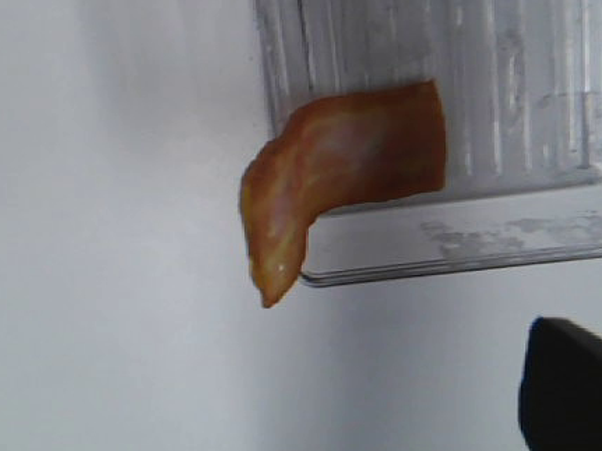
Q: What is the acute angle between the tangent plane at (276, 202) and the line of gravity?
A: 21 deg
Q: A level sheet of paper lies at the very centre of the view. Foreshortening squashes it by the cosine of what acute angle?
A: 18 deg
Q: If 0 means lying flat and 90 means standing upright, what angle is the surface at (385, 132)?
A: 2 deg
